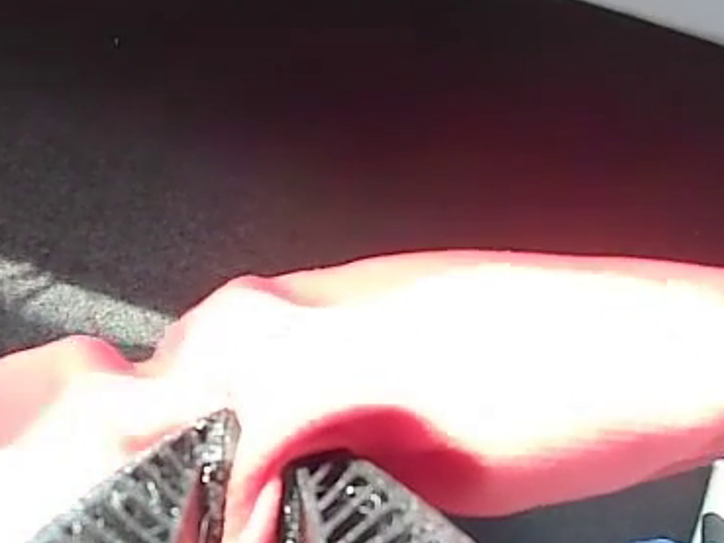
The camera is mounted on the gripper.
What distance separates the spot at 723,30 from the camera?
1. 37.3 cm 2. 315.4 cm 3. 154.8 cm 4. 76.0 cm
1.

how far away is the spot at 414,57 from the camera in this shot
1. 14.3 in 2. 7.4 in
1.

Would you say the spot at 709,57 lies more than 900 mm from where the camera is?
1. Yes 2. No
2.

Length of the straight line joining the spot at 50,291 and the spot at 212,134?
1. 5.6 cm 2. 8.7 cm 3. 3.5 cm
2.

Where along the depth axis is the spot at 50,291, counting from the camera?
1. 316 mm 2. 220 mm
1.

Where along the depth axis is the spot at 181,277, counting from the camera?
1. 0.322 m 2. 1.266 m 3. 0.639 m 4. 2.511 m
1.

